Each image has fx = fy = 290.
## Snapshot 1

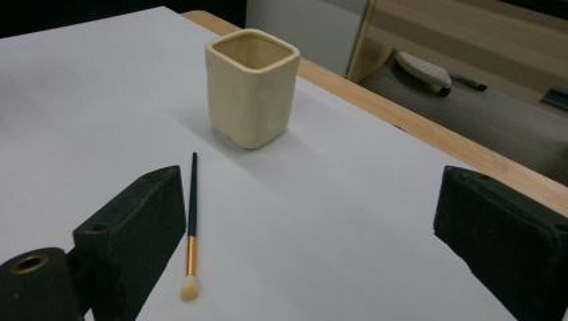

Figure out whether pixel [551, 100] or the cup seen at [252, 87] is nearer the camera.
the cup seen at [252, 87]
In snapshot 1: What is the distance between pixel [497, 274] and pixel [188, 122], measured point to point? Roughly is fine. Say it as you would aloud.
thirty-six centimetres
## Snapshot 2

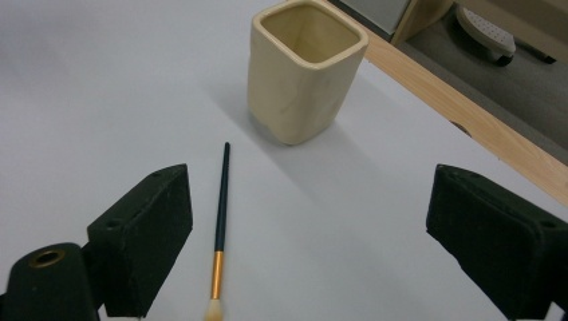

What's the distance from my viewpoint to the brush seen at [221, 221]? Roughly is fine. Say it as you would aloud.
twenty-five centimetres
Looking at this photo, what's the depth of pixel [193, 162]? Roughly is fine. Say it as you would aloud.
twenty-eight centimetres
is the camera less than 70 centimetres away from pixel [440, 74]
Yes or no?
no
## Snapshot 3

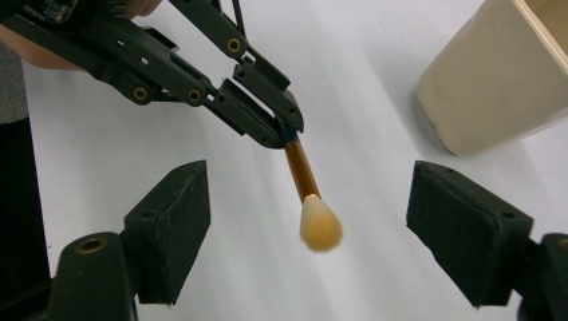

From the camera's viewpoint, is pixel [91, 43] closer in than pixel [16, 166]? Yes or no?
yes
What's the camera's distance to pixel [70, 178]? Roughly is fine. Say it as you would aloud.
twenty-one centimetres
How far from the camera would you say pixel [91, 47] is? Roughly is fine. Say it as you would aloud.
twelve centimetres
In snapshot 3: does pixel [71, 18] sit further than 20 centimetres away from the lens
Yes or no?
no
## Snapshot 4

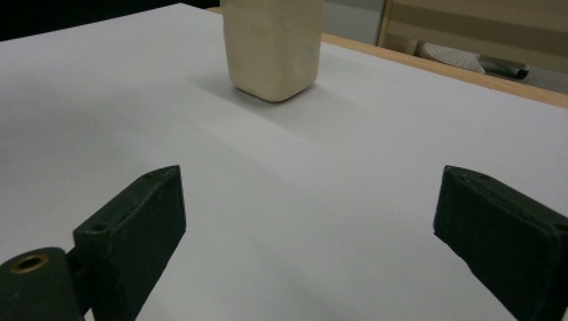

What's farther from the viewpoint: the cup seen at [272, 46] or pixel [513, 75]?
pixel [513, 75]
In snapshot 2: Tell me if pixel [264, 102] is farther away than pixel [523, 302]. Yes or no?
yes
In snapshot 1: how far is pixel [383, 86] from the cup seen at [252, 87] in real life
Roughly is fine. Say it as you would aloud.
one hundred sixty-eight centimetres
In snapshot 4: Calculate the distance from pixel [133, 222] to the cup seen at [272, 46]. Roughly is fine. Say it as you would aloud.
twenty-two centimetres
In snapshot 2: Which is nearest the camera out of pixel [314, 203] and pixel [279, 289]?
pixel [279, 289]
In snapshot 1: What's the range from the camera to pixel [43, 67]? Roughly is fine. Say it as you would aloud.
forty-two centimetres
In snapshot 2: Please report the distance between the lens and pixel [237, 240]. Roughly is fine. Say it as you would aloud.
twenty-four centimetres
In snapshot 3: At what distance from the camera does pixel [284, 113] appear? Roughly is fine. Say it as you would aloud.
fourteen centimetres
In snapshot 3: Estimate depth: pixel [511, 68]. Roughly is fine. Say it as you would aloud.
sixteen centimetres
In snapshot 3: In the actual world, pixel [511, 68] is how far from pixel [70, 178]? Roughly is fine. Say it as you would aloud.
thirty centimetres
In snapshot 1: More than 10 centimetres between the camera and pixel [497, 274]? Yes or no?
no
